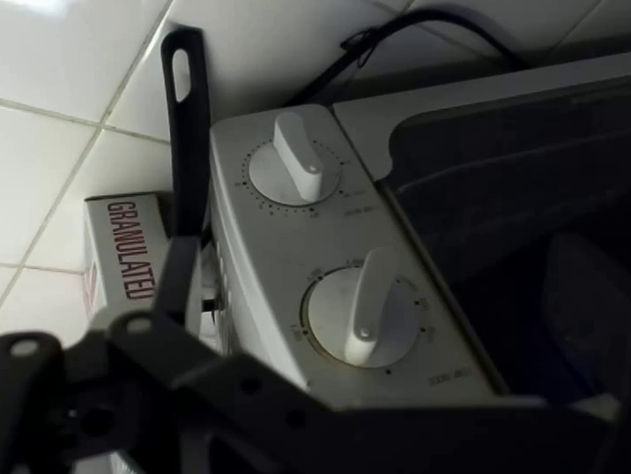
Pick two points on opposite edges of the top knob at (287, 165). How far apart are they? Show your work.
Actual span ≈ 3.1 cm
Edges: (257, 189), (315, 145)
Apparent span = √((315 - 257)² + (189 - 145)²) = 73 px
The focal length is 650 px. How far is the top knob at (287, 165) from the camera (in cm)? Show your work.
Depth = focal length × actual span / apparent span = 650 × 3.1 / 73 = 27.6 cm
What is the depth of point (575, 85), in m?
0.35
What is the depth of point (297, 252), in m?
0.26
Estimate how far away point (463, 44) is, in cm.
35.0
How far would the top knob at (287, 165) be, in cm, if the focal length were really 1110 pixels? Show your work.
Depth = focal length × actual span / apparent span = 1110 × 3.1 / 73 = 47.1 cm
